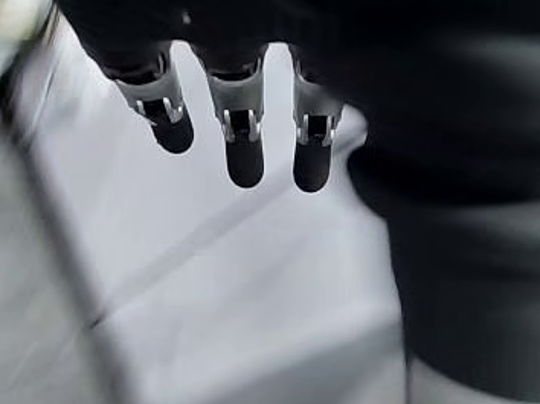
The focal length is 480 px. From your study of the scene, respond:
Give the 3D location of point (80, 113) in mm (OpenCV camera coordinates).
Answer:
(-281, -128, 749)

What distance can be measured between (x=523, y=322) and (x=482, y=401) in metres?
0.025

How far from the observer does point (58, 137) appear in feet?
2.496

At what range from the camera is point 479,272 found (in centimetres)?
8.7

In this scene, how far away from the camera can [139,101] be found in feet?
0.510

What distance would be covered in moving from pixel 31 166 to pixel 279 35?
79.3cm

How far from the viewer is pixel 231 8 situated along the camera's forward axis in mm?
76

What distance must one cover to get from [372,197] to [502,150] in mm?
29

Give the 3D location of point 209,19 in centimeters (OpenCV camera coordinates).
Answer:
(-0.9, -2.9, 8.0)

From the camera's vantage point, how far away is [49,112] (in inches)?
30.36

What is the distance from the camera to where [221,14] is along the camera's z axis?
0.255ft

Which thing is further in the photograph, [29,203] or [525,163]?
[29,203]

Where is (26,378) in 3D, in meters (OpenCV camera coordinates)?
(-0.372, 0.273, 0.739)

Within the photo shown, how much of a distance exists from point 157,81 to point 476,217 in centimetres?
9.9

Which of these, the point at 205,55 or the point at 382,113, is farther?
the point at 205,55

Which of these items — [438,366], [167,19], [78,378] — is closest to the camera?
[167,19]

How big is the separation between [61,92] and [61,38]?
90 millimetres

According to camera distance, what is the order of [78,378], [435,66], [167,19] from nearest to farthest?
[435,66] < [167,19] < [78,378]

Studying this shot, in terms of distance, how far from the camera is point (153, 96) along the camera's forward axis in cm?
15.4

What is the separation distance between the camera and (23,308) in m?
0.769

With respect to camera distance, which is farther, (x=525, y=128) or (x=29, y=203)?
(x=29, y=203)

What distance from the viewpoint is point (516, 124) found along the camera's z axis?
0.209 feet

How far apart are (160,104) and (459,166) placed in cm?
11.0
